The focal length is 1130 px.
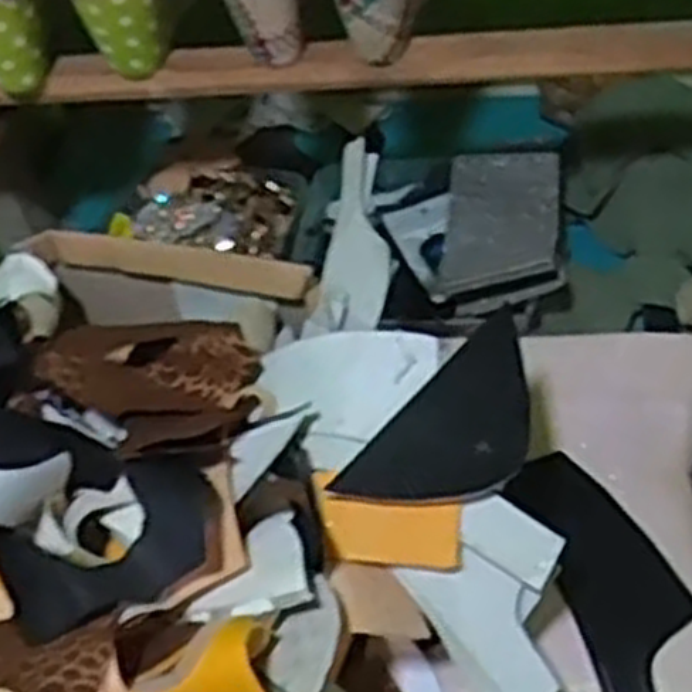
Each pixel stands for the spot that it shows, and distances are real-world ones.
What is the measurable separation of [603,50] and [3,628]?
0.525 meters

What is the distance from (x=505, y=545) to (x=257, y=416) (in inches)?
5.63

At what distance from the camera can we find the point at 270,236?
97.3 cm

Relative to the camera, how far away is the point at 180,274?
0.683 m

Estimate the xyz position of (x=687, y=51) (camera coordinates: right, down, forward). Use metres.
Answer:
(0.232, -0.201, 0.754)

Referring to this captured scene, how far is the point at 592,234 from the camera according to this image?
39.36 inches

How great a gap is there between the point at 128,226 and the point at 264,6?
0.303 metres

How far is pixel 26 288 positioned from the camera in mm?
680

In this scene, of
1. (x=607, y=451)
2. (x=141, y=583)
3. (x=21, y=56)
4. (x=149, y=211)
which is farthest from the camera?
(x=149, y=211)

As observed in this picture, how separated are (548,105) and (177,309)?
54.0 cm

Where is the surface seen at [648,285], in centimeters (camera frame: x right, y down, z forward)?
(26.2, -5.2, 96.5)

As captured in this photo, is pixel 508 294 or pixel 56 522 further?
pixel 508 294

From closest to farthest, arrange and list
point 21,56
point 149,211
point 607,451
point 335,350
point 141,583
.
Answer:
point 141,583
point 335,350
point 607,451
point 21,56
point 149,211

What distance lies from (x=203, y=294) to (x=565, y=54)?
0.977 ft

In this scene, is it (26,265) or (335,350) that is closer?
(335,350)

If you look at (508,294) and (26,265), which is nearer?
(26,265)

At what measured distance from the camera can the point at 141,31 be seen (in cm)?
78.1

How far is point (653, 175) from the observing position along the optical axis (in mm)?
965

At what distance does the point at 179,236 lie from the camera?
95.6 cm

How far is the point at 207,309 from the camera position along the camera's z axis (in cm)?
69.5

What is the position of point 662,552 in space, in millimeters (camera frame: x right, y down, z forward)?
(181, 118, 638)

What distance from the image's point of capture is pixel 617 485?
0.664m

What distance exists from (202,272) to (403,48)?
236 mm
